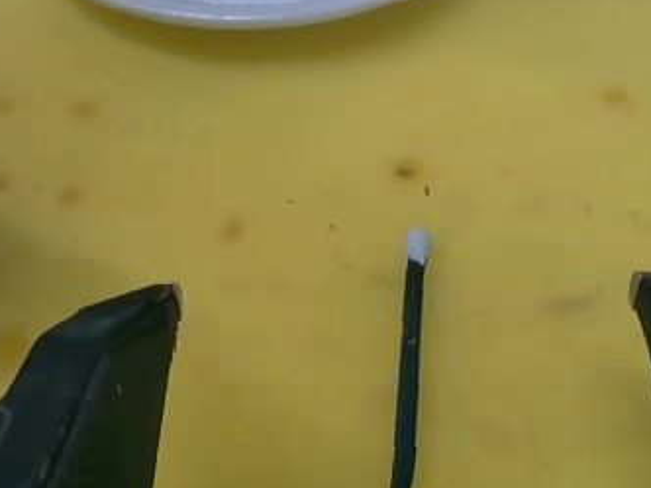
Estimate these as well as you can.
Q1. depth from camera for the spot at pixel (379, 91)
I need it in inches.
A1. ~6.6 inches

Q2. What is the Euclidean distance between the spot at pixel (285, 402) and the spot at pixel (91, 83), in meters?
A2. ~0.090 meters

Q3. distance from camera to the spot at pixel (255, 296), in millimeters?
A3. ~134 millimeters

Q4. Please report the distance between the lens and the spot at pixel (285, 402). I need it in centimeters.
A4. ~12.1 centimeters

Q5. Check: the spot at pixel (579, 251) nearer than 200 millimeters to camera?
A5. yes

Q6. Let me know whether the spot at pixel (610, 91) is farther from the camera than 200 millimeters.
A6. no

